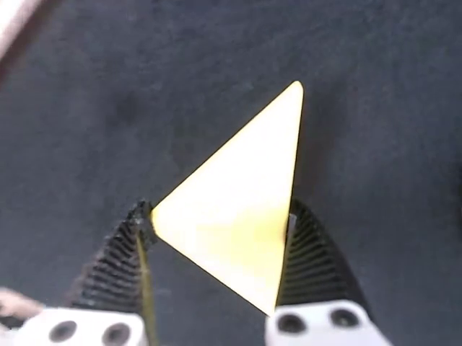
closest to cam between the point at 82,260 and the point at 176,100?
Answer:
The point at 176,100.
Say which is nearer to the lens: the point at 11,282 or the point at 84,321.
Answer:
The point at 84,321.
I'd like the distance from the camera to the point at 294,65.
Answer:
112 millimetres.
